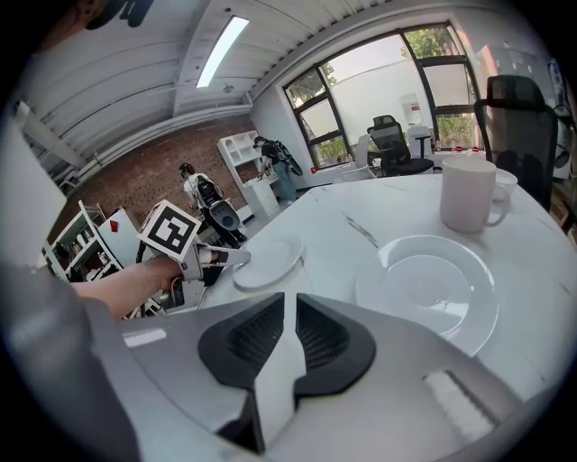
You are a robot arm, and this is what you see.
Which is further into the scene, the surface at column 232, row 151 or the surface at column 399, row 257?
surface at column 232, row 151

Range to the surface at column 314, row 114, in m? Leave out the unit.
2.45

Give the range difference of the surface at column 277, row 209 relative to the surface at column 202, row 307. Answer in m. Leave out the unit.
2.80

